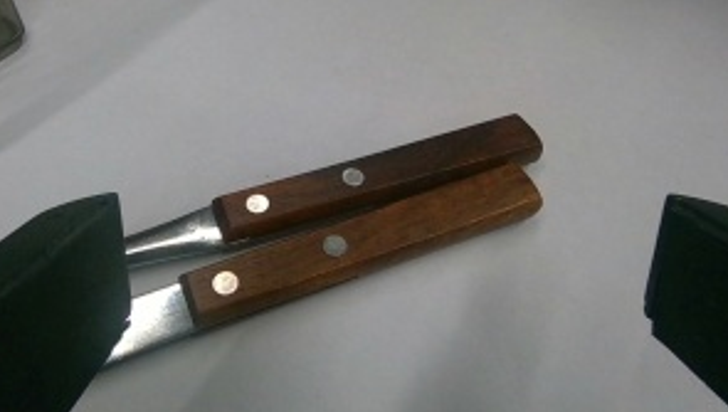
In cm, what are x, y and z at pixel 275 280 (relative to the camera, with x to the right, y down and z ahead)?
(-2.1, 1.7, 12.7)

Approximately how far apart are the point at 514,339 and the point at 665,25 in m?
0.173

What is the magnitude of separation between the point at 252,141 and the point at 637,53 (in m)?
0.161

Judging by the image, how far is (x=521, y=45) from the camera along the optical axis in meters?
0.210

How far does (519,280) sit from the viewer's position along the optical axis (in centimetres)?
15.0

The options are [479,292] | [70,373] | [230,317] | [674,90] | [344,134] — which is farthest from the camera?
[674,90]

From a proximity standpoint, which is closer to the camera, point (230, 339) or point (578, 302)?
point (230, 339)

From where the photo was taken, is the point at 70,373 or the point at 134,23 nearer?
the point at 70,373

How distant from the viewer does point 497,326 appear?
0.141 meters

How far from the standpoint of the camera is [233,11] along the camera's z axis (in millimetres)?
195

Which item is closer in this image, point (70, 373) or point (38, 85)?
point (70, 373)

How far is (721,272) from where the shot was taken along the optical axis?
7.2 centimetres

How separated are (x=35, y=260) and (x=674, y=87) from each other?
22.3 cm

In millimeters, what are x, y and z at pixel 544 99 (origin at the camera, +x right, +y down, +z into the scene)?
(64, -38, 193)

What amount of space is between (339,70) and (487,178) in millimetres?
67

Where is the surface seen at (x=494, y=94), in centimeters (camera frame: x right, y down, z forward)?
(4.6, -4.0, 19.1)

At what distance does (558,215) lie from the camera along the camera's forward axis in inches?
6.48

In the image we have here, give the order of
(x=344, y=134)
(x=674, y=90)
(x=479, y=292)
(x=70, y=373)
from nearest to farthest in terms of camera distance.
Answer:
(x=70, y=373) → (x=479, y=292) → (x=344, y=134) → (x=674, y=90)

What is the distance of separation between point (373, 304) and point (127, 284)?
0.069 metres

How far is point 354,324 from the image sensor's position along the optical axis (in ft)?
0.443

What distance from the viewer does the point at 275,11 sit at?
0.199 m

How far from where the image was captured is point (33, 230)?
71 millimetres
